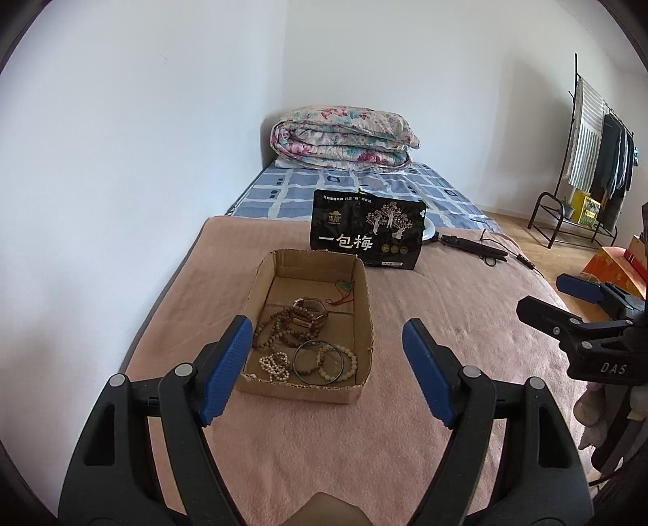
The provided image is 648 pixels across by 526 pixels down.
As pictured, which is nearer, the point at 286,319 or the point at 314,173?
the point at 286,319

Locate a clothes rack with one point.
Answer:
(595, 162)

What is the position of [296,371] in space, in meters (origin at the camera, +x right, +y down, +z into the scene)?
(-0.038, 0.158, 0.310)

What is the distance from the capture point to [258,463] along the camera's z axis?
8.07 inches

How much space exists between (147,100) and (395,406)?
616mm

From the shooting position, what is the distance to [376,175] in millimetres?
1190

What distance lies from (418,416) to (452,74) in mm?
1921

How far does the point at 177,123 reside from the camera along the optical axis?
40.4cm

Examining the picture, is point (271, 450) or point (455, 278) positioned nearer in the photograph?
point (271, 450)

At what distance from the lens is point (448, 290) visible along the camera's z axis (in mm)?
480

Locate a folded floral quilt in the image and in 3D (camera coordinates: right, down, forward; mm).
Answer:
[344,138], at (98, -569, 1123)

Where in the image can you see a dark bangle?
(318, 362)

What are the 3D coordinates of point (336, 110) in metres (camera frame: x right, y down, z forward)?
(0.056, -0.702, 1.067)

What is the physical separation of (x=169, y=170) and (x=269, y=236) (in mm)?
289

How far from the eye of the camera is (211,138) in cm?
58.1

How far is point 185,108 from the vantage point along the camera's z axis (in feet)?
1.37

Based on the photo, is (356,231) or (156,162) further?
(356,231)

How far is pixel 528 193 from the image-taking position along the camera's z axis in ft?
5.51

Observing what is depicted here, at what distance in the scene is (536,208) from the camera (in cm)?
152.6

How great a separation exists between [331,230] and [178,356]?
37.1 cm

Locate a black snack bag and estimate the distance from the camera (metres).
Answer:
(369,229), 0.508 metres

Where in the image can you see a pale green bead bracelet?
(344, 362)

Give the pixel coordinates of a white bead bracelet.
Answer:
(276, 364)
